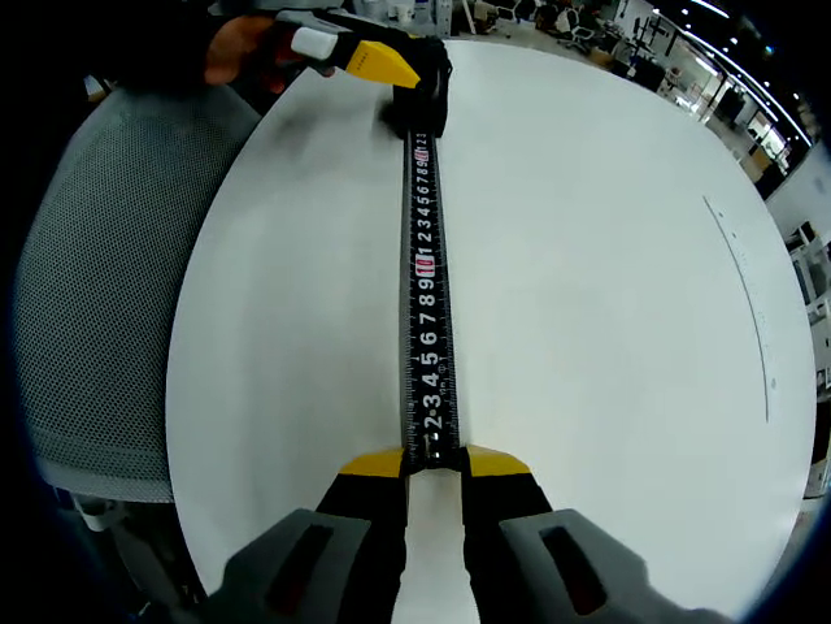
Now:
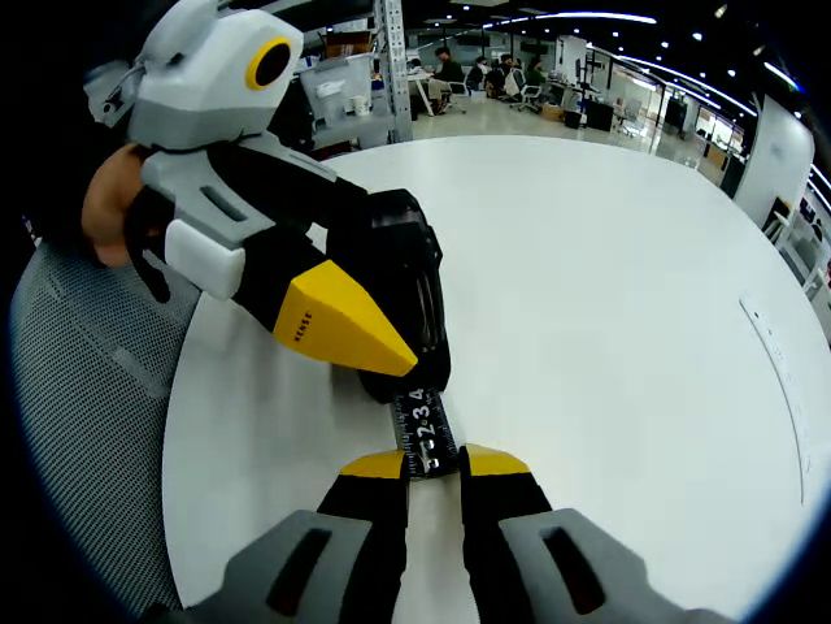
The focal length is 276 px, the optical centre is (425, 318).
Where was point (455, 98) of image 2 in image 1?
[501, 22]
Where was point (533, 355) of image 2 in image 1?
[504, 137]
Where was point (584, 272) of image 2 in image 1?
[555, 118]
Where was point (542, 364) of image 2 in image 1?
[509, 141]
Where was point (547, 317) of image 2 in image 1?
[519, 126]
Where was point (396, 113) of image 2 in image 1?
[437, 23]
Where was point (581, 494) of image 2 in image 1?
[528, 203]
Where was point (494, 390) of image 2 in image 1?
[475, 144]
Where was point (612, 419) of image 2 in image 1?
[556, 177]
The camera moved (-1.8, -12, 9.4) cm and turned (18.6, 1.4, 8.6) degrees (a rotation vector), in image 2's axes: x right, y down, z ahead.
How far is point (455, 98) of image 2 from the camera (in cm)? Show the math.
Same point in image 1: (501, 22)
Lens distortion: too large to triangulate
Depth by eye ≈ 365.1 cm
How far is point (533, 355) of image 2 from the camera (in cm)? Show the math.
Same point in image 1: (504, 137)
Lens distortion: too large to triangulate
Depth by eye ≈ 15.2 cm
